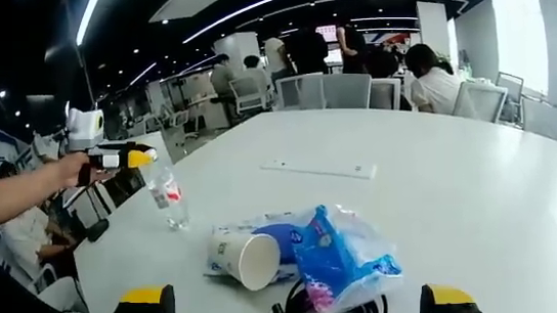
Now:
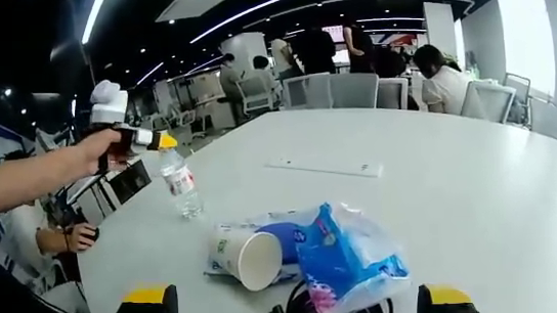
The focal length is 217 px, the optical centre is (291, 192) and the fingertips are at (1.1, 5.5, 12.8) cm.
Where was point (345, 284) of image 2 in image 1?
[341, 283]
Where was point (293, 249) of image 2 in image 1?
[290, 249]
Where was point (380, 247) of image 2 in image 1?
[374, 247]
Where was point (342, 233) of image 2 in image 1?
[338, 235]
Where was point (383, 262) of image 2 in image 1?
[377, 261]
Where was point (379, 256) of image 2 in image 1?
[373, 255]
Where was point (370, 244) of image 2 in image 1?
[364, 246]
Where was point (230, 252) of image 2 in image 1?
[230, 254]
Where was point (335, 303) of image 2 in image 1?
[332, 300]
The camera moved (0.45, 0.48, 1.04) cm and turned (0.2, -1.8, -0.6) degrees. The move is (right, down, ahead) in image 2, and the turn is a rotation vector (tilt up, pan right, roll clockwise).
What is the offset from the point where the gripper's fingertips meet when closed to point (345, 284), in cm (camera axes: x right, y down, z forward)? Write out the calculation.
Same point in image 1: (341, 283)
Lens distortion: small
With the camera's turn undone = (341, 283) rotated by (-0.2, 1.8, 0.6) degrees = (347, 285)
Parallax in x = 347 - 345 = 2 px, too small to triangulate
Depth: about 18.1 cm
Right of the camera: about 5.0 cm
Down from the camera: about 8.5 cm
From the fingertips = (right, down, depth) - fingertips = (5.0, 8.5, 18.1) - (1.1, 5.5, 12.8) = (3.9, 3.0, 5.3) cm
Would closing now pinch that exact spot? no
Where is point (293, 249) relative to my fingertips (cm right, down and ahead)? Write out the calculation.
Same point in image 1: (290, 249)
Lens distortion: small
With the camera's turn undone = (290, 249) rotated by (-0.2, 1.8, 0.6) degrees = (296, 250)
Parallax in x = 296 - 293 = 3 px, too small to triangulate
Depth: about 28.5 cm
Right of the camera = (x - centre x) * depth / focal length = (293 - 291) * 28.5 / 217 = 0.3 cm
Down from the camera = (y - centre y) * depth / focal length = (249 - 192) * 28.5 / 217 = 7.5 cm
From the fingertips = (right, down, depth) - fingertips = (0.3, 7.5, 28.5) - (1.1, 5.5, 12.8) = (-0.8, 2.0, 15.7) cm
Would closing now pinch that exact spot? no
